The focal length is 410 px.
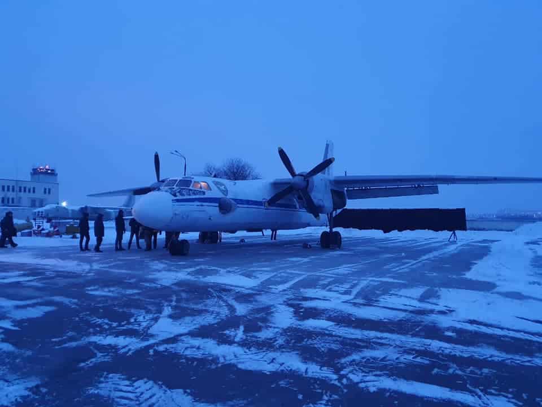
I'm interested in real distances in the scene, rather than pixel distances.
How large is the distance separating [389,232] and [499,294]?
32.5 meters

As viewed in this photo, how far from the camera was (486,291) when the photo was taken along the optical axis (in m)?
8.20

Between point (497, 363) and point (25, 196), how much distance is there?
293 feet

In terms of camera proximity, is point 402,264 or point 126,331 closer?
point 126,331

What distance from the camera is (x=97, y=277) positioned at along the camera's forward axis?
961 centimetres

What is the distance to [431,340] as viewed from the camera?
16.4 feet

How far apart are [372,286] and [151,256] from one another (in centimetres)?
883

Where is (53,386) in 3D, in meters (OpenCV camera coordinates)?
(-1.89, 1.58, 3.55)

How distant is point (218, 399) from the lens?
335cm

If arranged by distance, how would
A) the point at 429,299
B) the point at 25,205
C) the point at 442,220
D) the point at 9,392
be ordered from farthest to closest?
the point at 25,205 → the point at 442,220 → the point at 429,299 → the point at 9,392

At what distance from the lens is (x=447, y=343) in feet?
16.0

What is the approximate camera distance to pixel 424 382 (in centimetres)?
372

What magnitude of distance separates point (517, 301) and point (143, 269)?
28.4ft

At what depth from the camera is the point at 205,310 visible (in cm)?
643

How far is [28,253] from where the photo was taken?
15.3 metres

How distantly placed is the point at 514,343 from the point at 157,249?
50.9 feet

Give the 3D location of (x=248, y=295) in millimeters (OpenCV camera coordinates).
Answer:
(-418, 1721, 7676)

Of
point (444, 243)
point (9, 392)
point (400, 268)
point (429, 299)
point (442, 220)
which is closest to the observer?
point (9, 392)

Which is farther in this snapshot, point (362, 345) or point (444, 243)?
point (444, 243)

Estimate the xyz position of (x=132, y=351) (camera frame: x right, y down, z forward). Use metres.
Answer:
(-1.50, 1.61, 4.46)

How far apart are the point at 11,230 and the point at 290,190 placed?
12.5 m

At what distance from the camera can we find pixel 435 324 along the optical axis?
18.9 feet

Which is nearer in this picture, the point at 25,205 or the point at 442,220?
the point at 442,220
